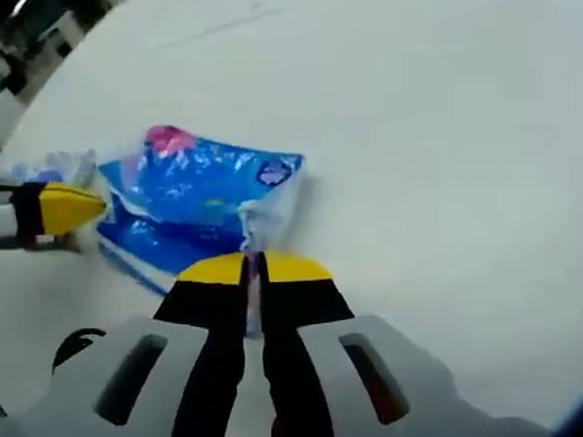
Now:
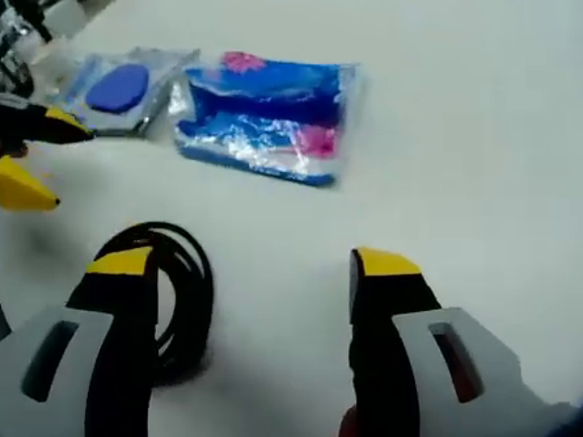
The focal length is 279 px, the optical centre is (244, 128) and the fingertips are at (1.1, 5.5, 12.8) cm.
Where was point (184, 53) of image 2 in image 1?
[82, 153]
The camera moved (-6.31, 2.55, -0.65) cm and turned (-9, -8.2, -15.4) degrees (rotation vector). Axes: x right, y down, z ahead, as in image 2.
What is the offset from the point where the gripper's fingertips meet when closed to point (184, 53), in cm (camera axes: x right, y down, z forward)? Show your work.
Match in image 1: (82, 153)
Lens distortion: too large to triangulate
Estimated depth ≈ 29.4 cm
Right of the camera ≈ -6.6 cm
Down from the camera ≈ -8.3 cm
From the fingertips = (right, down, depth) − fingertips = (-6.6, -8.3, 29.4) − (1.1, 5.5, 12.8) = (-7.7, -13.8, 16.6) cm
Would the fingertips close on that exact spot? no
